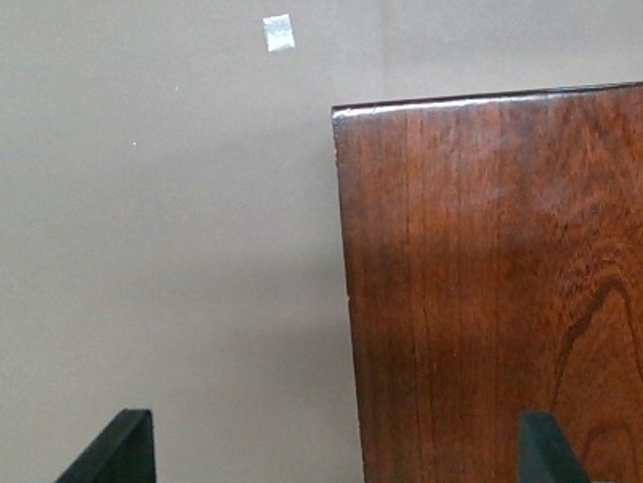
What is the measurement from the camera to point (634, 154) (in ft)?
1.102

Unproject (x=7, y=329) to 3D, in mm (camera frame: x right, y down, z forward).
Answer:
(-302, 84, 629)

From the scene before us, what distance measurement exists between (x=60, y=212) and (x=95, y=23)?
17.8 centimetres

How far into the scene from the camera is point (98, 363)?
626mm

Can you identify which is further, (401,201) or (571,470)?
(401,201)

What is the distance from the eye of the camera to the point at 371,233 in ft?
1.186

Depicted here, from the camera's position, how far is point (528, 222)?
1.147 ft

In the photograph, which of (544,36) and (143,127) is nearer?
(544,36)

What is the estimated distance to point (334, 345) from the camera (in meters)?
0.600

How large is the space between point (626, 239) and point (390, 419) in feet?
0.575

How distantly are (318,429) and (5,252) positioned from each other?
1.126ft

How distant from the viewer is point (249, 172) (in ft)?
1.896

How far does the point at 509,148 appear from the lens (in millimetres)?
343

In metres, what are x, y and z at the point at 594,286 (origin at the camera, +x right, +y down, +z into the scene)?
(0.159, 0.026, 0.353)

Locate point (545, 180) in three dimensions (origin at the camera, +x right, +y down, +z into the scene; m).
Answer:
(0.128, -0.035, 0.344)

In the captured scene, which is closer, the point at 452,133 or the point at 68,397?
the point at 452,133

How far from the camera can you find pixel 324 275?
58.9cm

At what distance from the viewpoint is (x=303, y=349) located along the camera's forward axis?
1.981 feet

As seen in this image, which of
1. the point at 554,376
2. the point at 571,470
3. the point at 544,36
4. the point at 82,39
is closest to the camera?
the point at 571,470

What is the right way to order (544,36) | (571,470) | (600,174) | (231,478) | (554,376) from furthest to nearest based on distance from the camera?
1. (231,478)
2. (544,36)
3. (554,376)
4. (600,174)
5. (571,470)

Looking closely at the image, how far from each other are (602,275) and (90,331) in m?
0.474

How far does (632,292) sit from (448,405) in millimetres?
127

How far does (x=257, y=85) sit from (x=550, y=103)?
30.1 centimetres
